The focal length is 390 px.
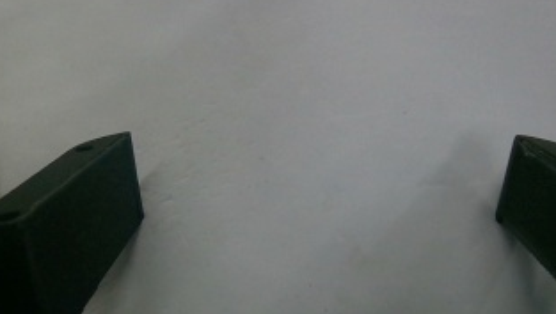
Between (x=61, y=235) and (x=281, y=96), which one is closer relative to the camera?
(x=61, y=235)

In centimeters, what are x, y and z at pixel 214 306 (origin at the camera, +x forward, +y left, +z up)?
(8.8, 1.5, -3.4)

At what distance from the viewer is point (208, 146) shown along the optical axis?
10.6cm

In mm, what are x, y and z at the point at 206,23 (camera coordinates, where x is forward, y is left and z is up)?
(124, 22, 42)

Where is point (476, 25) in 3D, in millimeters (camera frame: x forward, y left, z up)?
(124, -65, 43)

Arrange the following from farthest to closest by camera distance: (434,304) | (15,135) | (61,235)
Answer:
(15,135), (434,304), (61,235)

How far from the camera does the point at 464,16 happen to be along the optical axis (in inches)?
4.93

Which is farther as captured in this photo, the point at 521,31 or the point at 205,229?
the point at 521,31

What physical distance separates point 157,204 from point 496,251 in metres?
0.086

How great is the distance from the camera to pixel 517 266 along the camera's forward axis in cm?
9.1

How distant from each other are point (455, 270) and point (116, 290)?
8.0 centimetres

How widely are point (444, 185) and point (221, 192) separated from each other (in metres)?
0.059

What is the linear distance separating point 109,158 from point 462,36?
0.362 ft

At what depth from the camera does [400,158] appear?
0.103 m

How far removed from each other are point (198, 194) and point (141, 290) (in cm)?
2.6

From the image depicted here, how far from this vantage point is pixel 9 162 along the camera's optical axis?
0.343ft

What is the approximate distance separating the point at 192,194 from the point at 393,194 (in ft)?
0.170

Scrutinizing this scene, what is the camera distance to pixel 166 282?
0.091 m

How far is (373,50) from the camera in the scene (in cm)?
11.9

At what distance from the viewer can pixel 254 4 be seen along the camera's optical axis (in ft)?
0.417

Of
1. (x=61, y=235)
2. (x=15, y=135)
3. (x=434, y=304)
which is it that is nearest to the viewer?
(x=61, y=235)

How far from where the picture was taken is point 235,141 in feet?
0.349
